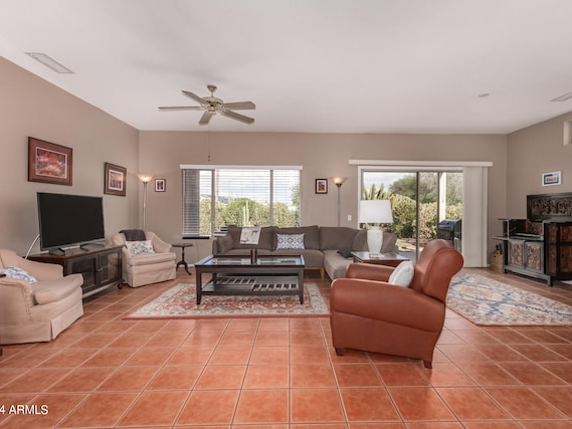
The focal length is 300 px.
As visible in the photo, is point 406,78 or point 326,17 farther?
point 406,78

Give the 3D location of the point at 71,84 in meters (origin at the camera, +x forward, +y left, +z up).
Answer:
(4.18, 2.86, 1.74)

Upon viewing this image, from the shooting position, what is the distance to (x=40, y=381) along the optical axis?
2179 mm

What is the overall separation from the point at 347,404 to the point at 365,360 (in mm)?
619

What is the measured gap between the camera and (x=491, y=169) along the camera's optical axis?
6256mm

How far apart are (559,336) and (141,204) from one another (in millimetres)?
6851

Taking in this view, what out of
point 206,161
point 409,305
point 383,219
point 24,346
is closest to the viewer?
point 409,305

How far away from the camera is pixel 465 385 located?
6.63 ft

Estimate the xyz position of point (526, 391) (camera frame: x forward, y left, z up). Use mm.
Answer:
(1923, -1586, -1167)

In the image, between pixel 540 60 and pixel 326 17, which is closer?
pixel 326 17

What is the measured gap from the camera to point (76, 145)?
15.3 ft

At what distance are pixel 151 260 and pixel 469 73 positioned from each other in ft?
17.0

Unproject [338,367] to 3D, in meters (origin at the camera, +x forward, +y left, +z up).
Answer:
(2.28, -0.40, -1.16)

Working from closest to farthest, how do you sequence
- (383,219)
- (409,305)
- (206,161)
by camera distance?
(409,305) < (383,219) < (206,161)

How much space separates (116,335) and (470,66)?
4.70m

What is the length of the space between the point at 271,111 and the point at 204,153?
203 centimetres

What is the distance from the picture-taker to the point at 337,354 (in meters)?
2.47

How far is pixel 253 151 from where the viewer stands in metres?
6.35

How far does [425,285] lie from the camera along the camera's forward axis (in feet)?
7.47

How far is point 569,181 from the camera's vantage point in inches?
188

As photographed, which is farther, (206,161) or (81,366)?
(206,161)

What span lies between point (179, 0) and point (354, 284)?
2.64 m

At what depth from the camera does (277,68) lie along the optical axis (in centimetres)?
353
